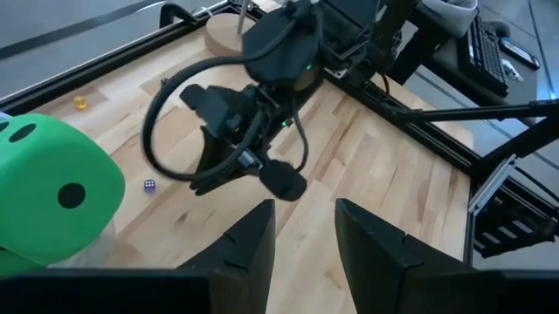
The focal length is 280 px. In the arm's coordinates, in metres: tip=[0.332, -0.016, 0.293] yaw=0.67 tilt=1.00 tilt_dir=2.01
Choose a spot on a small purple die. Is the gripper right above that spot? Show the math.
Small purple die: at (150, 182)
Where the gripper would land: (209, 309)
Error right in the picture: about -0.107 m
Error up in the picture: about 0.156 m
Picture right, in the arm's axes = (cos(yaw), sin(yaw)) = (cos(0.67), sin(0.67)) = (0.784, 0.621)
Picture up, in the arm's axes = (-sin(yaw), cos(yaw)) = (-0.621, 0.784)
Move = error right * picture right + error up * picture up = -0.107 * (0.784, 0.621) + 0.156 * (-0.621, 0.784) = (-0.181, 0.056) m
Goal = tip + move = (0.332, -0.016) + (-0.181, 0.056) = (0.151, 0.040) m
Distance to move = sqrt((-0.181)^2 + 0.056^2) = 0.189 m
Lined up (within 0.02 m)? 0.189 >= 0.02, so no
